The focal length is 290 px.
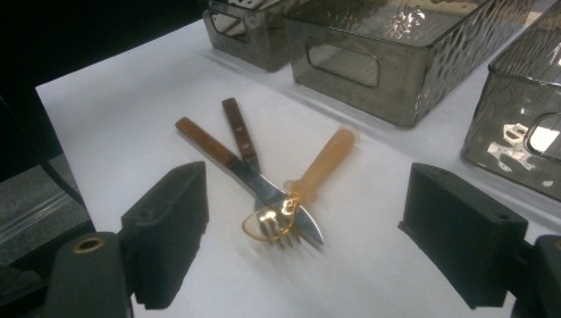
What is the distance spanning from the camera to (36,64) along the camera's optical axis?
1044mm

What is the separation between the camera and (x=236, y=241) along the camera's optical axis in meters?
0.203

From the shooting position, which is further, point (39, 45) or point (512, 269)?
point (39, 45)

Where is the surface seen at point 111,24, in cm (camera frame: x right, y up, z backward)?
(-63.1, 50.5, -107.1)

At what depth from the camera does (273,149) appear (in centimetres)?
26.5

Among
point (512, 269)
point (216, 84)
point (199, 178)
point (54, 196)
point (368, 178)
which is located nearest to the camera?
point (512, 269)

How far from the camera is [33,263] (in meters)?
0.363

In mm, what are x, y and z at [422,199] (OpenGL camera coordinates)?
(45, -13, -89)

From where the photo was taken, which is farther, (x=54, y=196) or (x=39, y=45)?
(x=54, y=196)

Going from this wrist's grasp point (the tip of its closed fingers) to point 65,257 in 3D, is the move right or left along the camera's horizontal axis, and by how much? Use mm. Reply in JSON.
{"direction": "left", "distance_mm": 52}

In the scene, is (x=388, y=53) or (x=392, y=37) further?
(x=392, y=37)

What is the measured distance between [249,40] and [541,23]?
0.906ft

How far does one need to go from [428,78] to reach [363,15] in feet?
0.636

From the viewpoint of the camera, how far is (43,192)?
123.0cm

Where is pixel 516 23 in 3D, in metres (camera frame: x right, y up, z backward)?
(0.268, 0.154, -0.323)

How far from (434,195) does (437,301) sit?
0.357 feet

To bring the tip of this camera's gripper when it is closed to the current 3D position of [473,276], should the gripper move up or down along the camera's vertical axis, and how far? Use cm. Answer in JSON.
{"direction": "down", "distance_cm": 2.3}

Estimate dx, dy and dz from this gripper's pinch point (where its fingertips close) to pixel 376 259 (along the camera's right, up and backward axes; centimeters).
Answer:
(5.2, -5.6, -6.7)

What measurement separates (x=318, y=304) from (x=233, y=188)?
0.112 metres

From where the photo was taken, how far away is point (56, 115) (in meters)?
0.375

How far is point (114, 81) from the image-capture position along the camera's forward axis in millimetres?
418

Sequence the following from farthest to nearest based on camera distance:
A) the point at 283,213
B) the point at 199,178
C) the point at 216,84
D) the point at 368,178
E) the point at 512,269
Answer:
the point at 216,84 → the point at 368,178 → the point at 283,213 → the point at 199,178 → the point at 512,269

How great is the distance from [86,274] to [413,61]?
0.226 m

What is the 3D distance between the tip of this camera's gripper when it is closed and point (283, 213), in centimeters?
9.7

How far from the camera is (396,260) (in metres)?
0.177

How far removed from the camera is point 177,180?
3.26 inches

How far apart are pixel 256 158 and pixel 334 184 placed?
0.234ft
